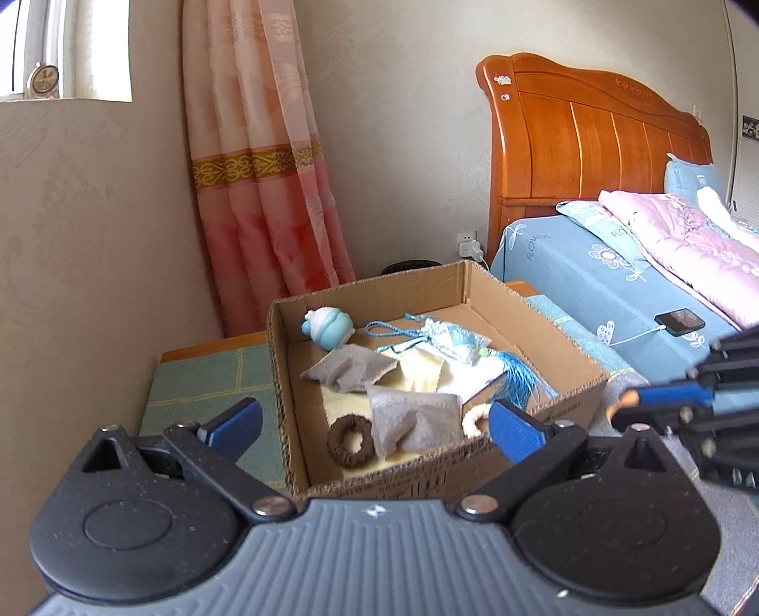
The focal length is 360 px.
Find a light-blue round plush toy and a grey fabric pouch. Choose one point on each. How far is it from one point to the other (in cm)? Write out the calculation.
Light-blue round plush toy: pixel (328, 326), depth ≈ 37.0 cm
Grey fabric pouch: pixel (346, 368), depth ≈ 32.9 cm
Gap in the image plane ≈ 4.5 cm
Depth gap = 37.0 - 32.9 = 4.1 cm
Total distance = √(gap in the image plane² + depth gap²) = √(4.5² + 4.1²) = 6.1 cm
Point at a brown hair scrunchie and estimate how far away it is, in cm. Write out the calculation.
Pixel: (346, 424)
Opposite edges: (327, 443), (372, 438)
Size in the image = √((372 - 327)² + (443 - 438)²) = 45 px
Physical size ≈ 3.6 cm
Depth = focal length × physical size / size in the image = 360 × 3.6 / 45 = 28.8 cm
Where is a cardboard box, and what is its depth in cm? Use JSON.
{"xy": [462, 294], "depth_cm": 46.1}
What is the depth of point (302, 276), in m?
0.83
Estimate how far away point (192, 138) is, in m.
0.61
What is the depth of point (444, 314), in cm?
45.0
